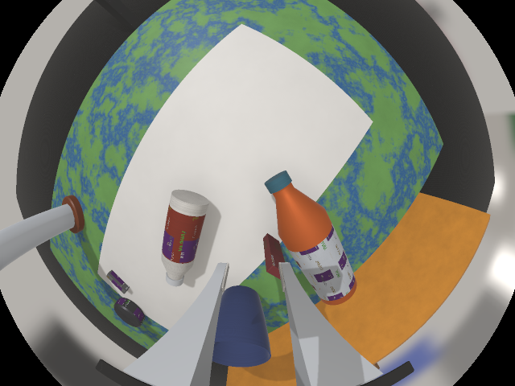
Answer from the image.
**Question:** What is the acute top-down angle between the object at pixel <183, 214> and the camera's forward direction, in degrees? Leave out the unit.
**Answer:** 24

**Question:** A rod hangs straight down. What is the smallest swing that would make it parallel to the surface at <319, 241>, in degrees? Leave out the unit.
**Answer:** 82

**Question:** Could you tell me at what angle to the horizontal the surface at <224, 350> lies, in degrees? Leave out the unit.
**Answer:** 86

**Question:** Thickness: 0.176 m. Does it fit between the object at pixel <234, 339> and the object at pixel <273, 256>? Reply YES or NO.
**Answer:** NO

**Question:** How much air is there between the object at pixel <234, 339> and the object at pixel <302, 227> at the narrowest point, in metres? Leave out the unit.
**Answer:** 0.086

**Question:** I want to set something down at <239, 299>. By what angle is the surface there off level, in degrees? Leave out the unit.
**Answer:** 82

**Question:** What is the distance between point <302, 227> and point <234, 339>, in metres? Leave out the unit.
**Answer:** 0.155

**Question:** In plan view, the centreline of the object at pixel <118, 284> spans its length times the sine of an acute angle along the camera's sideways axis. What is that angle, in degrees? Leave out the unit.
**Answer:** 43

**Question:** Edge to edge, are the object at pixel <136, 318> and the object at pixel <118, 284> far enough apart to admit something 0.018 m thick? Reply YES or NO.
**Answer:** YES

